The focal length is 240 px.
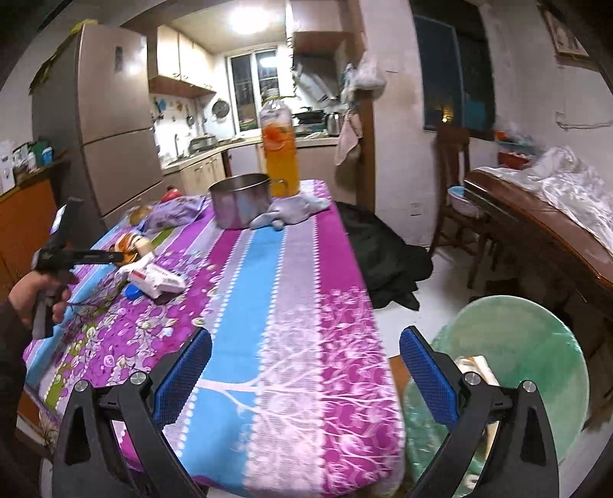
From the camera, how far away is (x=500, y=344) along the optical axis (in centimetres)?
24.6

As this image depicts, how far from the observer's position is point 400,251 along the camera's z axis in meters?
1.42

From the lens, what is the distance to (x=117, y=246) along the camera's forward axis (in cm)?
41.1

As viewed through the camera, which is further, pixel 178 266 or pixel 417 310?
pixel 417 310

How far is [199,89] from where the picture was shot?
6.869 ft

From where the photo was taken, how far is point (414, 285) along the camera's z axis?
4.250 feet

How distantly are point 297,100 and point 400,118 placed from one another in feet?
7.46

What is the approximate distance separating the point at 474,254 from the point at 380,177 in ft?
2.50

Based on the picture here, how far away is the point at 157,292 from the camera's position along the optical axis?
28.7 centimetres

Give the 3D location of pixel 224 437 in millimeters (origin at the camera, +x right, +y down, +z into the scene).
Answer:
(-68, 147, 148)

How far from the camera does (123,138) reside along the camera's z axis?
77.5 centimetres

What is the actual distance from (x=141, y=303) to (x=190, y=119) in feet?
10.82

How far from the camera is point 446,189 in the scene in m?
1.27

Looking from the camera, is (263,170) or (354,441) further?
(263,170)

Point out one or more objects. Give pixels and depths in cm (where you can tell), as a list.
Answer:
- wooden chair [451,149]: 121.0 cm
- window [253,92]
- tall refrigerator [115,115]
- juice bottle [279,153]: 54.9 cm
- steel pot [240,205]: 44.3 cm
- table [268,291]: 30.3 cm

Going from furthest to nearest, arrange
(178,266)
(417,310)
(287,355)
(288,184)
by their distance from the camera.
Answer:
(417,310), (288,184), (178,266), (287,355)

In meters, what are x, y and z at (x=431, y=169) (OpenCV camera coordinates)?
(0.841, -0.619, 1.344)

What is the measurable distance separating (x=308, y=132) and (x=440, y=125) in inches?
46.06
